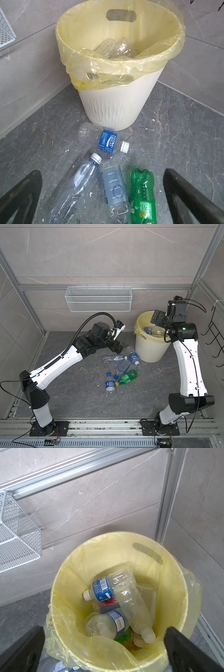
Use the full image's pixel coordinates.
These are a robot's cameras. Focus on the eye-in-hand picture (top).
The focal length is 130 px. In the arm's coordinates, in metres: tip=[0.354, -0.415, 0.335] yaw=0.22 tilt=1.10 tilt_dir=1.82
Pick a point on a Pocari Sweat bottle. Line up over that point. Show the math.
Pocari Sweat bottle: pixel (106, 140)
Spot straight below the gripper: (106, 197)
Offset right in the picture ~ 0.002 m
Offset up in the picture ~ 0.131 m
Picture right, in the arm's axes = (cos(yaw), sin(yaw)) = (cos(0.22), sin(0.22)) = (0.976, 0.218)
Picture up, in the arm's axes = (-sin(yaw), cos(yaw)) = (-0.218, 0.976)
Move = offset right * picture right + offset up * picture up = 0.002 * (0.976, 0.218) + 0.131 * (-0.218, 0.976) = (-0.027, 0.128) m
New position = tip + move = (0.354, -0.415) + (-0.027, 0.128) = (0.327, -0.287) m
Length of the move = sqrt((-0.027)**2 + 0.128**2) = 0.131 m
Lined up to begin with (within 0.02 m)? 0.131 >= 0.02, so no
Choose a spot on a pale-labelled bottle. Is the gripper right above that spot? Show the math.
Pale-labelled bottle: pixel (114, 186)
Spot straight below the gripper: (106, 197)
Offset right in the picture ~ 0.022 m
Offset up in the picture ~ 0.021 m
Picture right, in the arm's axes = (cos(yaw), sin(yaw)) = (cos(0.22), sin(0.22)) = (0.976, 0.218)
Picture up, in the arm's axes = (-sin(yaw), cos(yaw)) = (-0.218, 0.976)
Move = offset right * picture right + offset up * picture up = 0.022 * (0.976, 0.218) + 0.021 * (-0.218, 0.976) = (0.017, 0.025) m
New position = tip + move = (0.354, -0.415) + (0.017, 0.025) = (0.371, -0.390) m
Length of the move = sqrt(0.017**2 + 0.025**2) = 0.030 m
Lined up (within 0.02 m)? 0.030 >= 0.02, so no
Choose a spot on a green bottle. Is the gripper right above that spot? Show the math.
Green bottle: pixel (141, 191)
Spot straight below the gripper: (106, 197)
Offset right in the picture ~ 0.088 m
Offset up in the picture ~ 0.009 m
Picture right, in the arm's axes = (cos(yaw), sin(yaw)) = (cos(0.22), sin(0.22)) = (0.976, 0.218)
Picture up, in the arm's axes = (-sin(yaw), cos(yaw)) = (-0.218, 0.976)
Move = offset right * picture right + offset up * picture up = 0.088 * (0.976, 0.218) + 0.009 * (-0.218, 0.976) = (0.084, 0.028) m
New position = tip + move = (0.354, -0.415) + (0.084, 0.028) = (0.438, -0.387) m
Length of the move = sqrt(0.084**2 + 0.028**2) = 0.089 m
Lined up (within 0.02 m)? 0.089 >= 0.02, so no
